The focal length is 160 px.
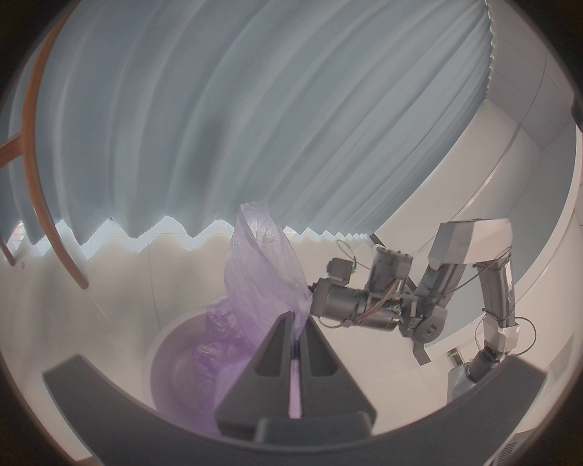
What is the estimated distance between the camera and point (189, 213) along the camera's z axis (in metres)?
0.403

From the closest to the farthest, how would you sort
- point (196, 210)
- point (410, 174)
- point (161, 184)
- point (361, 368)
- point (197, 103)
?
point (197, 103)
point (161, 184)
point (196, 210)
point (361, 368)
point (410, 174)

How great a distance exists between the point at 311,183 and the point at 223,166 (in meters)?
0.356

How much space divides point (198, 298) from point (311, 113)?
61.0 cm

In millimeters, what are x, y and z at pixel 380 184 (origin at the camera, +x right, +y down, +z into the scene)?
(575, -318, 909)

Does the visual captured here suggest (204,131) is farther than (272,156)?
No

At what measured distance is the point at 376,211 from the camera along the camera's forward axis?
126.4 cm

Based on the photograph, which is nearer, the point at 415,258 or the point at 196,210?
the point at 196,210

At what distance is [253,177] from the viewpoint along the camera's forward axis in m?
0.475

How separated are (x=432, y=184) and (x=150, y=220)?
222.5 centimetres

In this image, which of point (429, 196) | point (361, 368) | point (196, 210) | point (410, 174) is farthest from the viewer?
point (429, 196)

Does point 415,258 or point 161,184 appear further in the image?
point 415,258

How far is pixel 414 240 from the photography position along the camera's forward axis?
4.989 ft

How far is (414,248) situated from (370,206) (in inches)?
40.23

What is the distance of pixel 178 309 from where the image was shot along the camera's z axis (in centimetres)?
32.8

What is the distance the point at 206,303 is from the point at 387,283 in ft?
1.454

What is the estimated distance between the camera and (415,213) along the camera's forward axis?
1470 millimetres

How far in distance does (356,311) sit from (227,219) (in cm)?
51.5

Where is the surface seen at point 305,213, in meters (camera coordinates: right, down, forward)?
(0.071, -0.102, 0.800)

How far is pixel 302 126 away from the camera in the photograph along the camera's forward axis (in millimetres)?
392

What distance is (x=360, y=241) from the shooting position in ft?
5.139

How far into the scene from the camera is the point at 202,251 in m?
0.501

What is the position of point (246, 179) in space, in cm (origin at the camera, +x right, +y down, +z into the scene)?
(-14.1, -17.0, 47.4)
